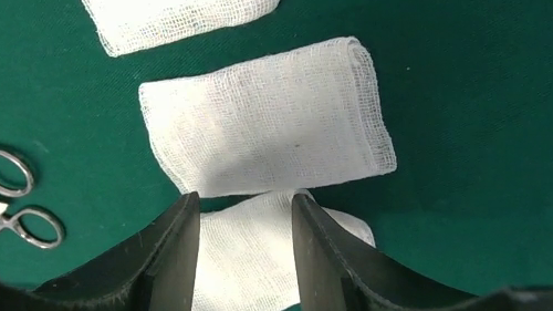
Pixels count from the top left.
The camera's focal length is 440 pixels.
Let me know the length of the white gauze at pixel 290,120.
7.6 cm.

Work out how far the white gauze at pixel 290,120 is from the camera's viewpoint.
13.2 cm.

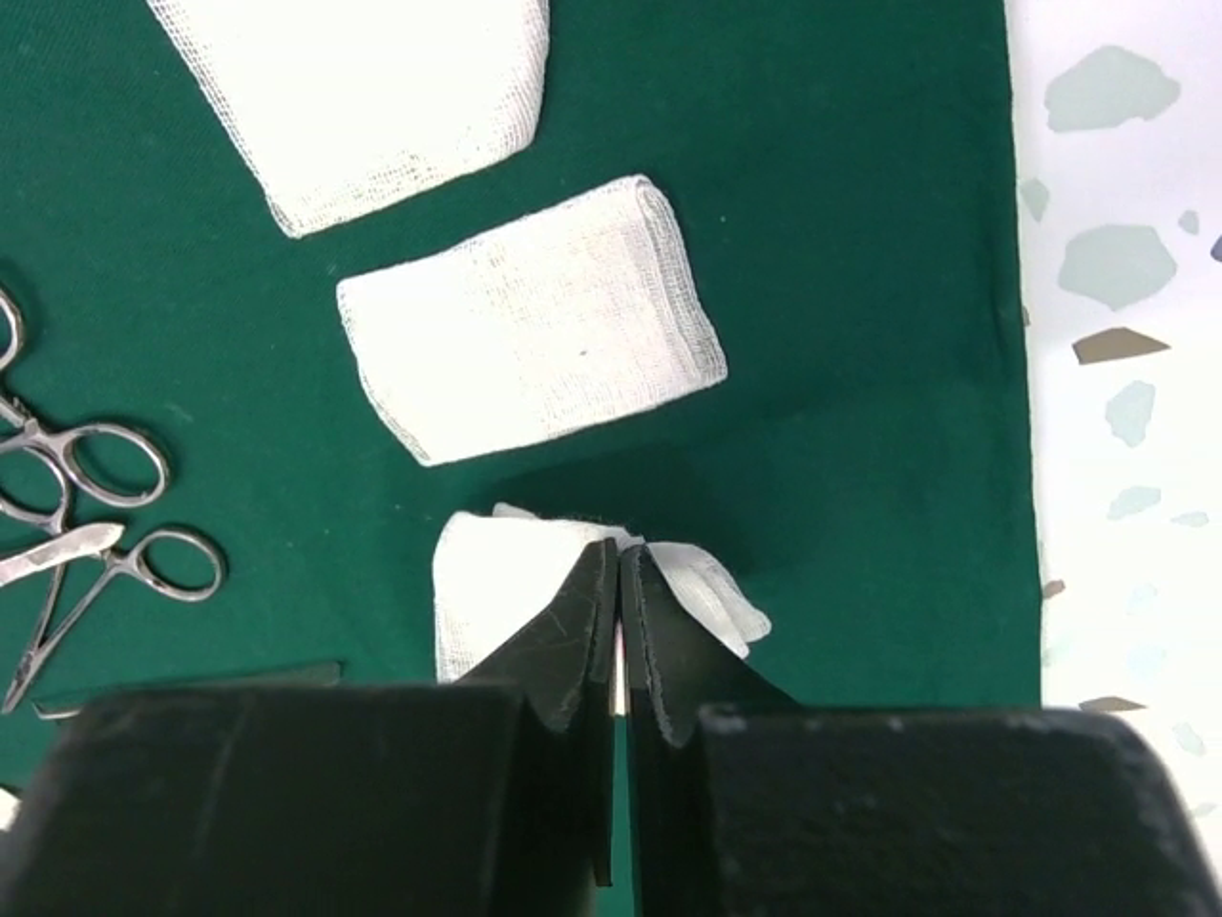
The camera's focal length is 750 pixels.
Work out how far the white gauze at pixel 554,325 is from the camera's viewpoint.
15.8 cm.

